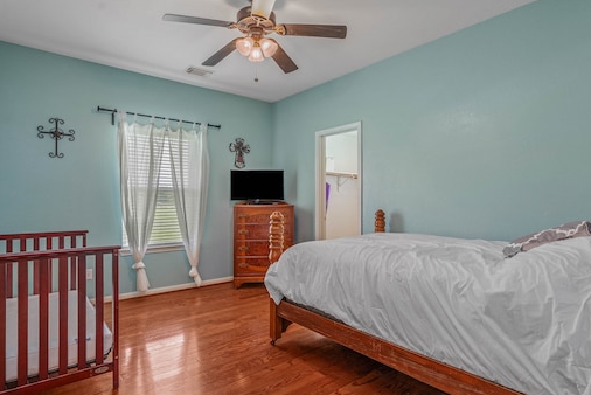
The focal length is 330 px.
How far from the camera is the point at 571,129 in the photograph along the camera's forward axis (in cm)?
249

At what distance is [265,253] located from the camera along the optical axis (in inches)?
170

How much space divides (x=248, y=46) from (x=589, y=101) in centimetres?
244

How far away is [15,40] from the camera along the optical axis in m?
3.06

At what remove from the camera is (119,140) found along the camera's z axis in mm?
3643

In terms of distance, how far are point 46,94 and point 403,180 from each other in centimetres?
379

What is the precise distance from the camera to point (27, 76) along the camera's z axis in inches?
125

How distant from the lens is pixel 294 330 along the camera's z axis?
9.38 feet

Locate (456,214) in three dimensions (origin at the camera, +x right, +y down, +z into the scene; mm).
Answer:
(1466, 165, 3092)

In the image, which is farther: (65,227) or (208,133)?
(208,133)

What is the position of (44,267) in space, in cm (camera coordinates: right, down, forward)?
(-137, 38, 170)

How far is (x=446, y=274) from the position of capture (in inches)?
64.1

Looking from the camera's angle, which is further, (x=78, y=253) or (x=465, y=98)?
(x=465, y=98)

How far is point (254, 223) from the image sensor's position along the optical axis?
170 inches

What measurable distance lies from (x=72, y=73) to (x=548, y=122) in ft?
14.5

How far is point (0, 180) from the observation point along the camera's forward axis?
3.00 meters

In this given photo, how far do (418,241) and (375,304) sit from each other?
0.83m

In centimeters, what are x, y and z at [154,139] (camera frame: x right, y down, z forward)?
(-172, -69, 392)

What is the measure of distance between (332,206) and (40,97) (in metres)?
4.01

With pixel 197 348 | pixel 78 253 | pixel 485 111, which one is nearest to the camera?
pixel 78 253

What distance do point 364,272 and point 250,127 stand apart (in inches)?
137

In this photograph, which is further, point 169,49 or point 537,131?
point 169,49

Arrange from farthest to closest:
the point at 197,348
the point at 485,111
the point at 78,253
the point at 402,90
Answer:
the point at 402,90, the point at 485,111, the point at 197,348, the point at 78,253
